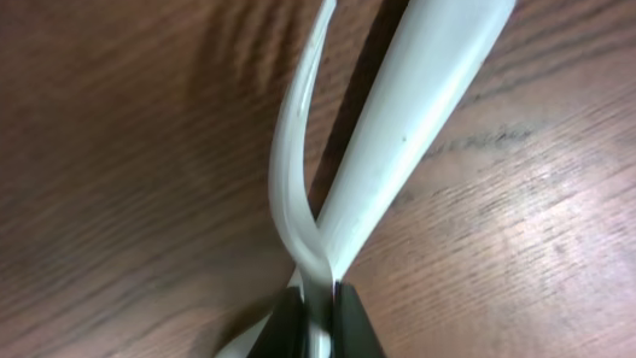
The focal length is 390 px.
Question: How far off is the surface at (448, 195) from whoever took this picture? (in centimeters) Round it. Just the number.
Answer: 11

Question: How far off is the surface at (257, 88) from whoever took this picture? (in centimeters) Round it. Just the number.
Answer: 10

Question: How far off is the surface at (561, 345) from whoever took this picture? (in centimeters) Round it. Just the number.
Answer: 12

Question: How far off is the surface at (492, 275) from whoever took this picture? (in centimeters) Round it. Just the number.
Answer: 12

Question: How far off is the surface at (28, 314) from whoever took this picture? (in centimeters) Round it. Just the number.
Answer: 11

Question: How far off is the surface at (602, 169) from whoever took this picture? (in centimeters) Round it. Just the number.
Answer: 11

